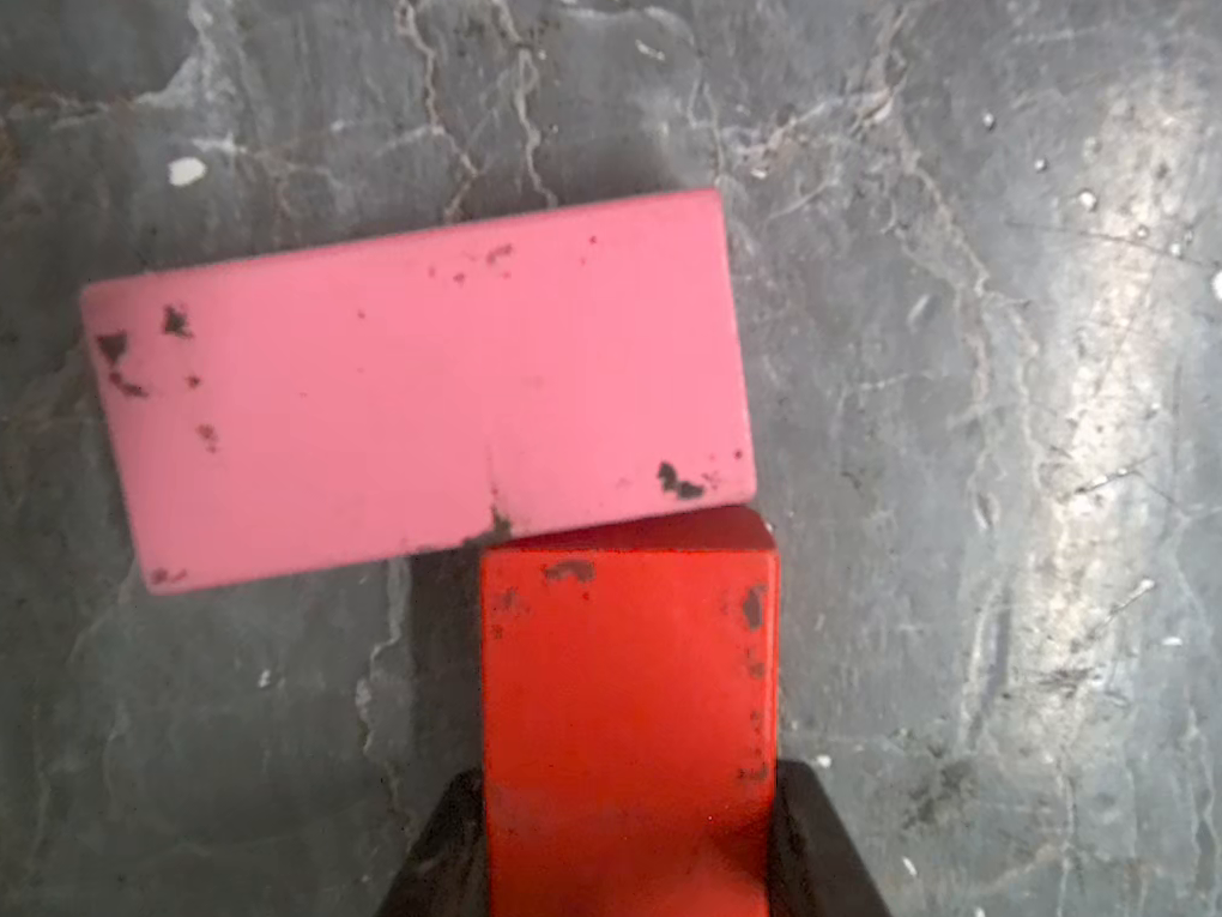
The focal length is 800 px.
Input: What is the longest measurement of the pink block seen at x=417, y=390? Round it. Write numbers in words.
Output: six centimetres
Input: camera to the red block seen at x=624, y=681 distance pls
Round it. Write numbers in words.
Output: seven centimetres
